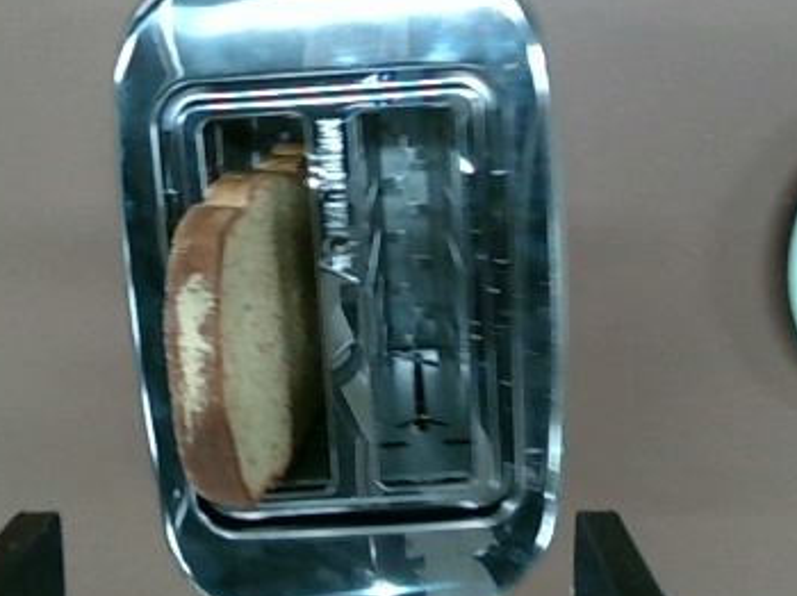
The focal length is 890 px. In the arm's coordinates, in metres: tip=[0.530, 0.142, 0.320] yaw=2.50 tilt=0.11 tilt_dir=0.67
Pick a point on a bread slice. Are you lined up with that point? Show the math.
Bread slice: at (244, 365)
Going straight down, the gripper lands at: (358, 295)
Error right in the image ≈ -0.035 m
Error up in the image ≈ -0.014 m
Image right, in the arm's axes = (cos(yaw), sin(yaw)) = (cos(2.50), sin(2.50)) = (-0.801, 0.598)
Image up, in the arm's axes = (-sin(yaw), cos(yaw)) = (-0.598, -0.801)
Move = error right · image right + error up · image up = -0.035 · (-0.801, 0.598) + (-0.014) · (-0.598, -0.801) = (0.036, -0.010) m
New position = tip + move = (0.530, 0.142) + (0.036, -0.010) = (0.566, 0.132) m
Length of the move = √(0.036² + (-0.010)²) = 0.037 m
Lined up (within 0.02 m)? 0.037 ≥ 0.02, so no
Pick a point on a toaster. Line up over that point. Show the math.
Toaster: at (392, 58)
Going straight down, the gripper lands at: (358, 295)
Error right in the image ≈ 0.014 m
Error up in the image ≈ 0.082 m
Image right, in the arm's axes = (cos(yaw), sin(yaw)) = (cos(2.50), sin(2.50)) = (-0.801, 0.598)
Image up, in the arm's axes = (-sin(yaw), cos(yaw)) = (-0.598, -0.801)
Move = error right · image right + error up · image up = 0.014 · (-0.801, 0.598) + 0.082 · (-0.598, -0.801) = (-0.060, -0.057) m
New position = tip + move = (0.530, 0.142) + (-0.060, -0.057) = (0.470, 0.085) m
Length of the move = √((-0.060)² + (-0.057)²) = 0.083 m
Lined up already (within 0.02 m)? 0.083 ≥ 0.02, so no
